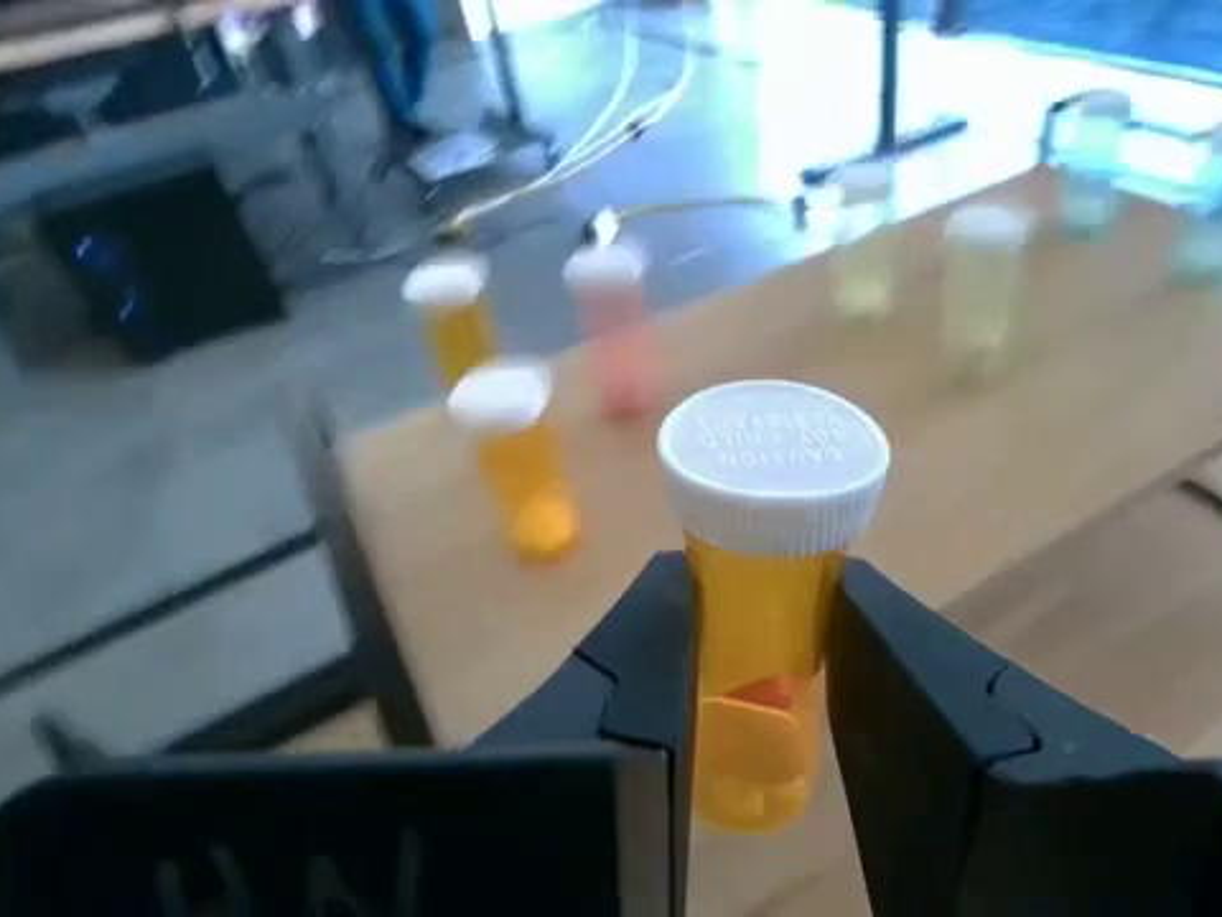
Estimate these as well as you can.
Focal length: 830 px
(1) Which side of the photo, top or bottom, should a crop start from so that the white cap @ 775,454 disappears before the red-pink bottle @ 607,266?
Solution: bottom
(2) Does the white cap @ 775,454 fall short of being as close to the camera as the red-pink bottle @ 607,266?
Solution: no
